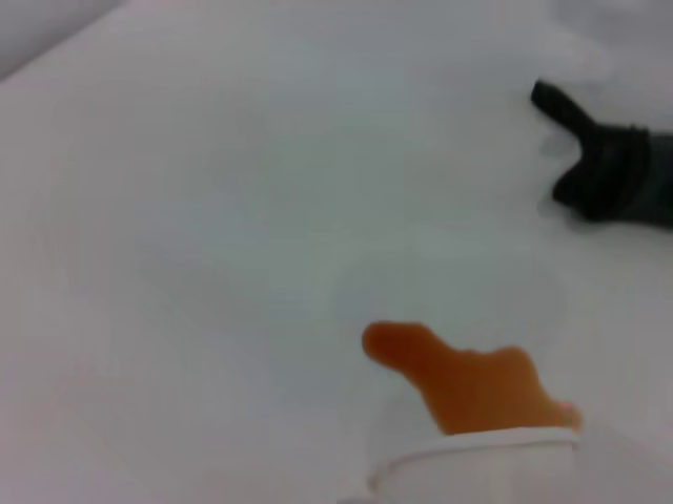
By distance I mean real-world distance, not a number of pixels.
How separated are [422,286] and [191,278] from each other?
0.105 metres

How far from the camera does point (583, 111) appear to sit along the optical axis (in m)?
0.369

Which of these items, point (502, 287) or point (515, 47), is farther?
point (515, 47)

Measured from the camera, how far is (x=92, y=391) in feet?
0.839

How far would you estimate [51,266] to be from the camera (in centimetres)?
29.5

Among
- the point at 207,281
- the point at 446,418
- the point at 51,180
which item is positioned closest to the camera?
the point at 446,418

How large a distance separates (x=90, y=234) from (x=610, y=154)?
0.248m

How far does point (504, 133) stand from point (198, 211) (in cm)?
17.6

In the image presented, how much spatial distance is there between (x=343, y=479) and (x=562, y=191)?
172 millimetres

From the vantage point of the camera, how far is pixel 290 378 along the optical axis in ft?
0.856

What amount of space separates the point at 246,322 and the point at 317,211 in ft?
0.243

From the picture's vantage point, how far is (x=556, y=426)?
25.0 cm

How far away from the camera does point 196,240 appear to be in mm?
307

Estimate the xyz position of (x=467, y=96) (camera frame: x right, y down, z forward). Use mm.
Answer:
(83, -95, 385)

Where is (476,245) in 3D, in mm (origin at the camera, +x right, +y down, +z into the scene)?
(71, -5, 310)

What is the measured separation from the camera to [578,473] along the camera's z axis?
23.9 centimetres

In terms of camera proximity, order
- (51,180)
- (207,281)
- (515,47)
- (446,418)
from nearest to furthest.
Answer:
1. (446,418)
2. (207,281)
3. (51,180)
4. (515,47)

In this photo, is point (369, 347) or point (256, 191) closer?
point (369, 347)

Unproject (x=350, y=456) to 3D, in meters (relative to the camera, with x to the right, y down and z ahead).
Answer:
(0.008, 0.076, 0.241)

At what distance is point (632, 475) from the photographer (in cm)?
23.9

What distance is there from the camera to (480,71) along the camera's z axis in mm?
402

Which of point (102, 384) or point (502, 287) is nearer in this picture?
point (102, 384)

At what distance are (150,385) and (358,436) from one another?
85mm
